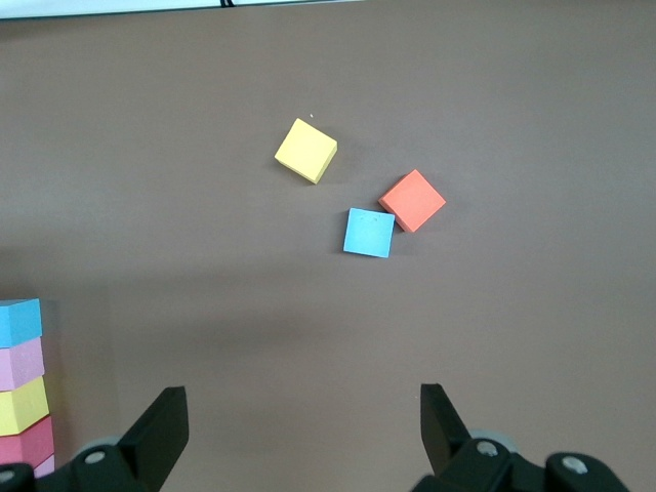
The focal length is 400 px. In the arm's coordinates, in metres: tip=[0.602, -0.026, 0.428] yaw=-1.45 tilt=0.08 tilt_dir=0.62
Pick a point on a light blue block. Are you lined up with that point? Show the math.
Light blue block: pixel (370, 228)
Where the gripper would land: (331, 274)
Error right in the image ≈ 0.054 m
Error up in the image ≈ 0.068 m
Image right, in the arm's axes = (cos(yaw), sin(yaw)) = (cos(-1.45), sin(-1.45)) = (0.121, -0.993)
Image up, in the arm's axes = (-sin(yaw), cos(yaw)) = (0.993, 0.121)
Move = error right × image right + error up × image up = 0.054 × (0.121, -0.993) + 0.068 × (0.993, 0.121) = (0.074, -0.045) m
Goal = tip + move = (0.602, -0.026) + (0.074, -0.045) = (0.676, -0.071) m
Distance to move = √(0.074² + (-0.045)²) = 0.087 m
Lined up (within 0.02 m)? 0.087 ≥ 0.02, so no
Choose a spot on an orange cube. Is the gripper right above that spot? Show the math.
Orange cube: pixel (413, 200)
Where the gripper would land: (331, 274)
Error right in the image ≈ 0.111 m
Error up in the image ≈ 0.103 m
Image right, in the arm's axes = (cos(yaw), sin(yaw)) = (cos(-1.45), sin(-1.45)) = (0.121, -0.993)
Image up, in the arm's axes = (-sin(yaw), cos(yaw)) = (0.993, 0.121)
Move = error right × image right + error up × image up = 0.111 × (0.121, -0.993) + 0.103 × (0.993, 0.121) = (0.116, -0.098) m
Goal = tip + move = (0.602, -0.026) + (0.116, -0.098) = (0.718, -0.124) m
Distance to move = √(0.116² + (-0.098)²) = 0.152 m
Lined up (within 0.02 m)? 0.152 ≥ 0.02, so no
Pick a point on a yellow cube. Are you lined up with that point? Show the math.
Yellow cube: pixel (305, 151)
Where the gripper would land: (331, 274)
Error right in the image ≈ -0.030 m
Error up in the image ≈ 0.171 m
Image right, in the arm's axes = (cos(yaw), sin(yaw)) = (cos(-1.45), sin(-1.45)) = (0.121, -0.993)
Image up, in the arm's axes = (-sin(yaw), cos(yaw)) = (0.993, 0.121)
Move = error right × image right + error up × image up = -0.030 × (0.121, -0.993) + 0.171 × (0.993, 0.121) = (0.166, 0.050) m
Goal = tip + move = (0.602, -0.026) + (0.166, 0.050) = (0.768, 0.024) m
Distance to move = √(0.166² + 0.050²) = 0.173 m
Lined up (within 0.02 m)? 0.173 ≥ 0.02, so no
